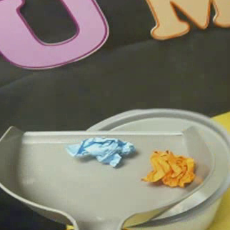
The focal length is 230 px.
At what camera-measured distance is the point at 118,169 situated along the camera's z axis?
0.609ft

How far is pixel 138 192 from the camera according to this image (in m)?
0.165

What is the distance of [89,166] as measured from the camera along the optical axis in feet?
0.617

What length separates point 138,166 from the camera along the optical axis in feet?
0.619

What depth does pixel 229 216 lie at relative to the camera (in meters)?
0.385

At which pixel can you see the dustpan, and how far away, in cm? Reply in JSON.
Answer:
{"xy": [101, 176], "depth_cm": 17.8}

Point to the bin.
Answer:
[208,204]

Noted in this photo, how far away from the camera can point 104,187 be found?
0.168m

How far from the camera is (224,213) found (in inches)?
15.56
